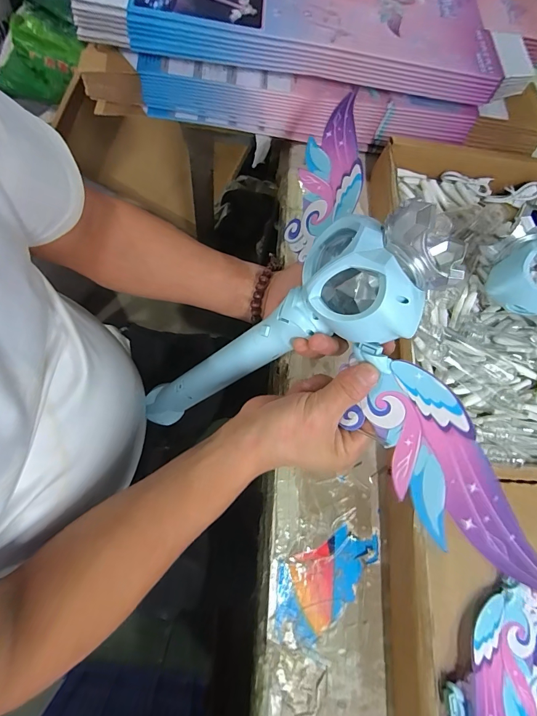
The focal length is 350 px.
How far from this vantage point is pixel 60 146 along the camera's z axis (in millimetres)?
271

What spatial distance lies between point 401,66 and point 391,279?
32.1cm

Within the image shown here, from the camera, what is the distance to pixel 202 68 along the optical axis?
37.2 centimetres

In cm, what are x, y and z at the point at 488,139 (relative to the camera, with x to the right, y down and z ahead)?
(29.5, -29.6, 45.6)

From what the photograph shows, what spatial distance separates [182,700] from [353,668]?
0.721 m

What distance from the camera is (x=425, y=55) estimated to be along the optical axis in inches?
14.71

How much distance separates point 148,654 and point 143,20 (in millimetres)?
1189

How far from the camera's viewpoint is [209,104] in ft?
1.325

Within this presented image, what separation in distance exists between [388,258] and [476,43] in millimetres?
408

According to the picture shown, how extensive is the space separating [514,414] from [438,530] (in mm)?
224

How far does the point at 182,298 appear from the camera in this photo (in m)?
0.353

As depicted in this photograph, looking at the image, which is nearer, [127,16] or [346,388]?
[346,388]

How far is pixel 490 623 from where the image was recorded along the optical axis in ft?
1.116

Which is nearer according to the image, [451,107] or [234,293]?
[234,293]

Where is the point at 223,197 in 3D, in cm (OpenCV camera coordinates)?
(-10.2, -36.1, 74.3)

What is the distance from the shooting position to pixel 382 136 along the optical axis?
0.444m

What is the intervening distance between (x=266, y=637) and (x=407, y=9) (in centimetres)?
70.2

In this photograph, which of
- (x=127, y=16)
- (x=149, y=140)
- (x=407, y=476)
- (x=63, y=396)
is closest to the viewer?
(x=407, y=476)

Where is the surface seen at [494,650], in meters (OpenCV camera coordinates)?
(0.197, 0.254, 0.332)

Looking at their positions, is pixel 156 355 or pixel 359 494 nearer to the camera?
pixel 359 494

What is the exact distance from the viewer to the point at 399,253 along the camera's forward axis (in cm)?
22.6

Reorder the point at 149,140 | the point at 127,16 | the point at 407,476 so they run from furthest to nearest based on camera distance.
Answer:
1. the point at 149,140
2. the point at 127,16
3. the point at 407,476

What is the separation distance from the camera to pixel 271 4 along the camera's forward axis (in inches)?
14.18
